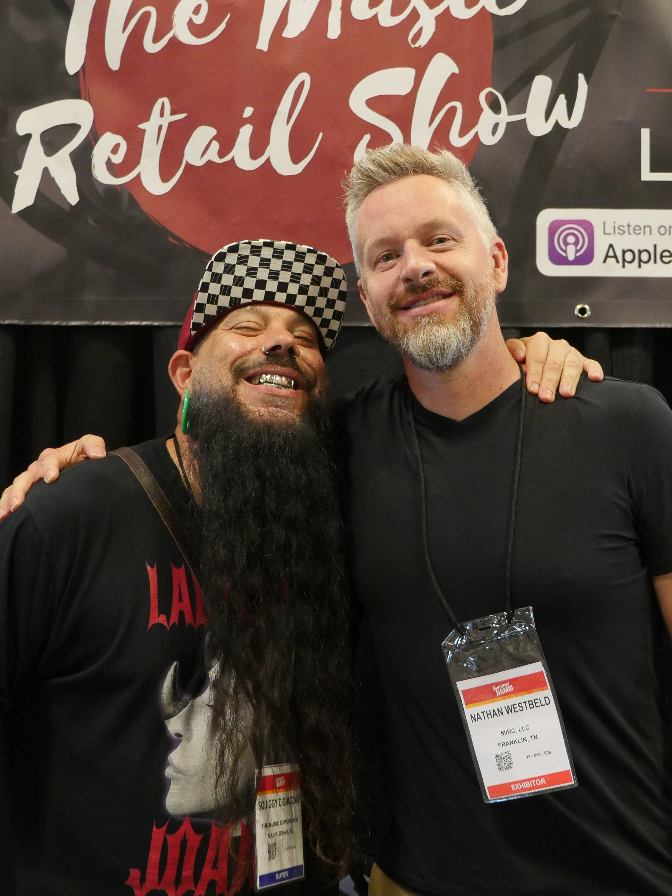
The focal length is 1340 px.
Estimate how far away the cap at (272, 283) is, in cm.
160.3
